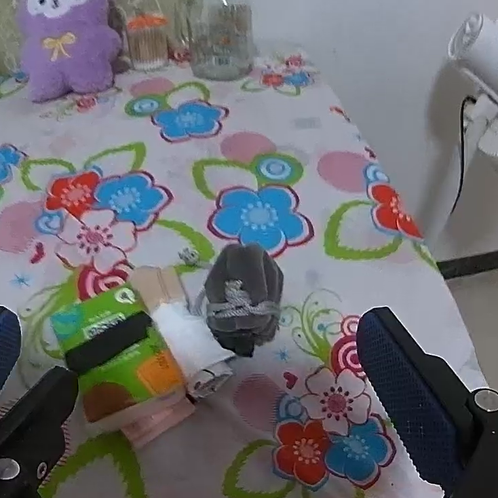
If a robot mixed up left and right and fetched what it thought was the right one of the grey drawstring pouch near column 243, row 295 and the purple plush toy near column 66, row 30 in this image, which would it bring, the grey drawstring pouch near column 243, row 295 or the purple plush toy near column 66, row 30?
=> the purple plush toy
To tow the purple plush toy near column 66, row 30 further from the centre of the photo, which side of it should the rope be tied to, right or left?
=> left
If this scene were split into depth-ordered layers for compositing, would the layer for the grey drawstring pouch near column 243, row 295 sit below the layer for the purple plush toy near column 66, row 30?
=> no
